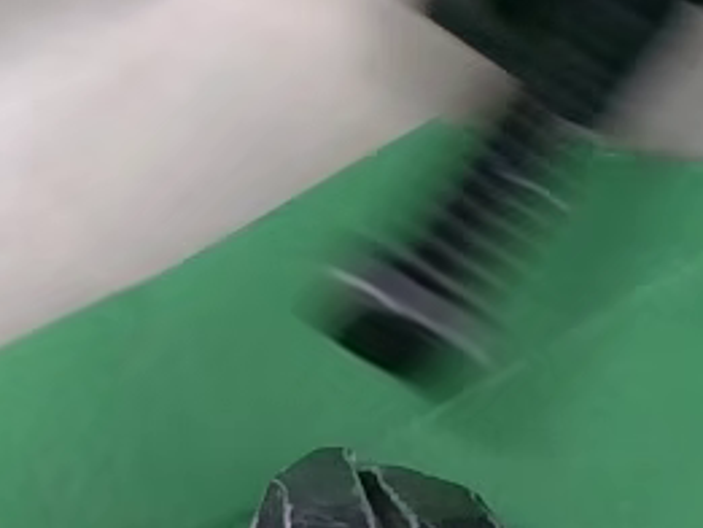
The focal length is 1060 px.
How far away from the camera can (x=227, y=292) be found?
114 mm

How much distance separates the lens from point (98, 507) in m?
0.098

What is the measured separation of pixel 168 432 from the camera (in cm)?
10.2

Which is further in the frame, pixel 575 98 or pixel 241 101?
pixel 241 101

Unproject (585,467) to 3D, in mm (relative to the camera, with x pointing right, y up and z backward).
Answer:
(22, -19, -99)

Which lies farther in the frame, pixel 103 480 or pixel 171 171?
pixel 171 171

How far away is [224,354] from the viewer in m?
0.108

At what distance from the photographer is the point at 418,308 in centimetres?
8.2

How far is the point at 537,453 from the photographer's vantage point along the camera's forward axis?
0.101 metres

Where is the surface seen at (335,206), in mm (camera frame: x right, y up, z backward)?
(-2, 6, -118)

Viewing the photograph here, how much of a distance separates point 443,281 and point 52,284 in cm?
5.2

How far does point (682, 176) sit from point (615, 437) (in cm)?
3.0

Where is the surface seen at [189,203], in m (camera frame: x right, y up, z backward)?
(-0.018, 0.007, -0.121)

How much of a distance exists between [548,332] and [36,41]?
0.244 feet

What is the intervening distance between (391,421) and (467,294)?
2.5 centimetres

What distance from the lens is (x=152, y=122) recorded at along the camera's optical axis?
5.02 inches

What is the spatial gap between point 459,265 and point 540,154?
1.3 cm

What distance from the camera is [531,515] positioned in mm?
97

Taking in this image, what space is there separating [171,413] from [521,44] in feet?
0.156

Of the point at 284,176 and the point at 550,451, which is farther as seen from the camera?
the point at 284,176

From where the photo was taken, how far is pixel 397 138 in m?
0.122
